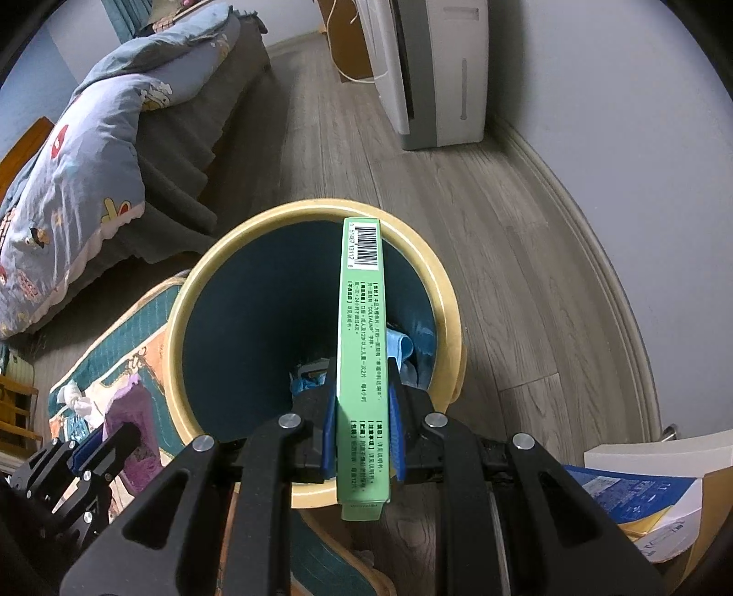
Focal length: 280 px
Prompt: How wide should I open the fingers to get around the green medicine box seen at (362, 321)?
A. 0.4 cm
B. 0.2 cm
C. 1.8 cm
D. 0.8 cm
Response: C

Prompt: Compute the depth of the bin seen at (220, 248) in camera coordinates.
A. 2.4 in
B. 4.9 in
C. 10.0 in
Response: C

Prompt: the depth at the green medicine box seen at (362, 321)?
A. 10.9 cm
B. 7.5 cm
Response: A

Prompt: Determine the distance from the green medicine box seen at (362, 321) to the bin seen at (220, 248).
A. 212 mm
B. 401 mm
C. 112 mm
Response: A

